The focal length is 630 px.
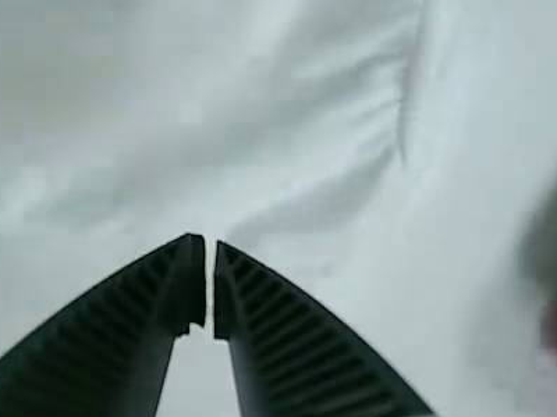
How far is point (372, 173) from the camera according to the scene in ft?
0.695

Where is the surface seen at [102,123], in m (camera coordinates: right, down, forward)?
(-0.054, -0.026, 0.190)

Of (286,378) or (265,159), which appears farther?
(265,159)

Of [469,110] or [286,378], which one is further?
[469,110]

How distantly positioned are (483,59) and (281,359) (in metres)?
0.161

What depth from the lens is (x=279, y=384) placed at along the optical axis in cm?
9.1

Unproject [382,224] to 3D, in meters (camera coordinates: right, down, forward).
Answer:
(0.035, 0.005, 0.213)

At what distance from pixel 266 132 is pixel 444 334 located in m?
0.091

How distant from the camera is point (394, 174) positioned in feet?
0.702

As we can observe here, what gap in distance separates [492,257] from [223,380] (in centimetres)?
10.0

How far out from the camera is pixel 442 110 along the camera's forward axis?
217mm

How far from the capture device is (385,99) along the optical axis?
21.2 centimetres

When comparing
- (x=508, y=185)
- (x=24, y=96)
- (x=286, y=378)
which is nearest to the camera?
(x=286, y=378)

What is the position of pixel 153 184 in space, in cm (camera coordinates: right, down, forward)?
(-3.9, -0.8, 19.5)

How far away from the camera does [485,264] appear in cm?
22.2

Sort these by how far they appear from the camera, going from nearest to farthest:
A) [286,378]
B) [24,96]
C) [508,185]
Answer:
[286,378] < [24,96] < [508,185]

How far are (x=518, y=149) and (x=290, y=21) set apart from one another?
92 millimetres

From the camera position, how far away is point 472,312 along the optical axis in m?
0.222

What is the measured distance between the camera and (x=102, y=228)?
19.2cm

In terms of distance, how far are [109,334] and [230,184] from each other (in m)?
0.104

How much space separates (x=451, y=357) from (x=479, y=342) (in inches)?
0.44

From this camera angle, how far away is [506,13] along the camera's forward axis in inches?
8.73

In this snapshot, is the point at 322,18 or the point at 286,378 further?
the point at 322,18
